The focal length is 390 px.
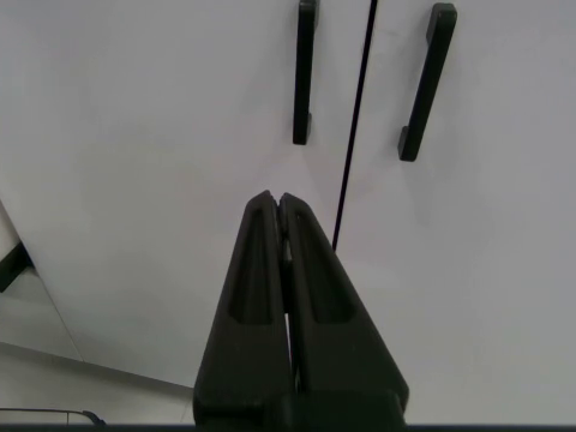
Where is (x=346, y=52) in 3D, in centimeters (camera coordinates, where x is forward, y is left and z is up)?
(26.2, -3.7, 10.6)

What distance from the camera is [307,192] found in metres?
0.333

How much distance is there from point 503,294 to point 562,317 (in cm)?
5.5

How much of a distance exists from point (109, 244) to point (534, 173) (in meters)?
0.399

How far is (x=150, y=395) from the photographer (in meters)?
0.669

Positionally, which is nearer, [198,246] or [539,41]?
[539,41]

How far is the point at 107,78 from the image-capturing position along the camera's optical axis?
0.304 metres

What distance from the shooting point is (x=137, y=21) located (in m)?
0.272

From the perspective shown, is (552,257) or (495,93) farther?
(552,257)

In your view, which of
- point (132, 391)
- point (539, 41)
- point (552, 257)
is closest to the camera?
point (539, 41)

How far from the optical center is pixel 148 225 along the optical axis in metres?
0.396

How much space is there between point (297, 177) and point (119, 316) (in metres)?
0.343

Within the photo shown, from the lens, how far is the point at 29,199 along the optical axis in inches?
16.18

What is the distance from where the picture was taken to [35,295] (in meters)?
0.532

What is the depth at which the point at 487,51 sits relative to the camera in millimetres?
251

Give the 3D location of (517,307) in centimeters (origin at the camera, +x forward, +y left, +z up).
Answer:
(37.1, -20.3, -8.2)

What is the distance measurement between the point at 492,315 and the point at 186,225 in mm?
298

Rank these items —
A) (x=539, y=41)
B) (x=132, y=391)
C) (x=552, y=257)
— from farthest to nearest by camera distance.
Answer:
(x=132, y=391)
(x=552, y=257)
(x=539, y=41)

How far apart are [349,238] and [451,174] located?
0.098 meters

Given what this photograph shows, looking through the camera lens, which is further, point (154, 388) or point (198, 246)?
point (154, 388)

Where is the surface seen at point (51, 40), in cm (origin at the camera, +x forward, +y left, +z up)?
(29.2, 18.5, 13.8)

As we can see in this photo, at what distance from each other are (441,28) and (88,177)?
32.3 cm

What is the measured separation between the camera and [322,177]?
32.2cm
